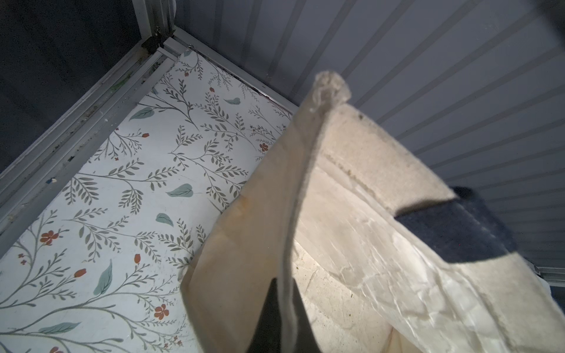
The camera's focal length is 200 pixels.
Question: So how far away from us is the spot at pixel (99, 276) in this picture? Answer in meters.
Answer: 0.218 m.

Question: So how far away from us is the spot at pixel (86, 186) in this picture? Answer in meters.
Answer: 0.236 m.

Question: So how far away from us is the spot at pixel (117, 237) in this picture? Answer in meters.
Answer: 0.233 m.

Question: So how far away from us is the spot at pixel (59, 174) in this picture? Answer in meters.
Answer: 0.245 m.

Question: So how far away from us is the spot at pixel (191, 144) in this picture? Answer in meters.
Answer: 0.298 m.

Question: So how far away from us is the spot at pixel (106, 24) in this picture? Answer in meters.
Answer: 0.288 m.

